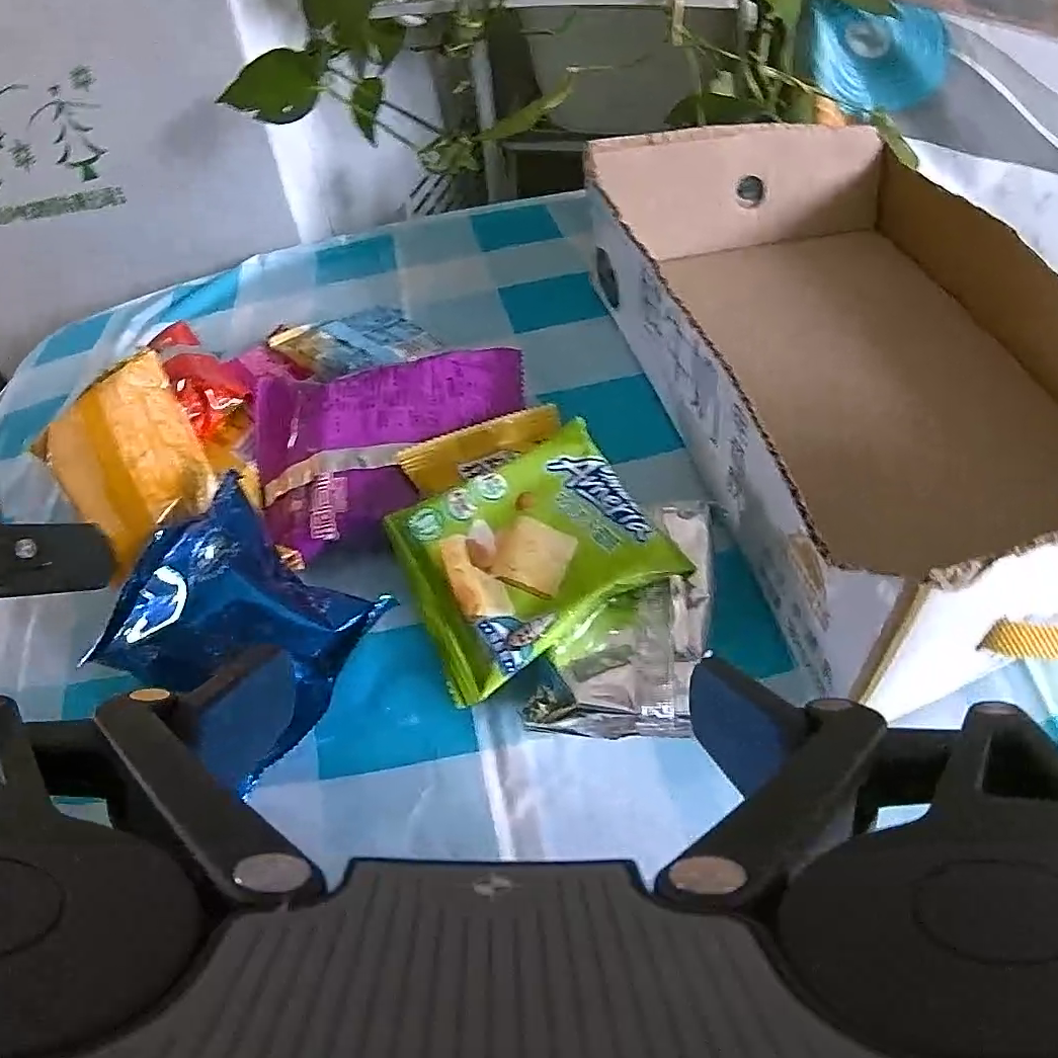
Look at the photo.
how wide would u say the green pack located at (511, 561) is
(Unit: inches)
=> 3.0
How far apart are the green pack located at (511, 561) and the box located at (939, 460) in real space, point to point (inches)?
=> 7.5
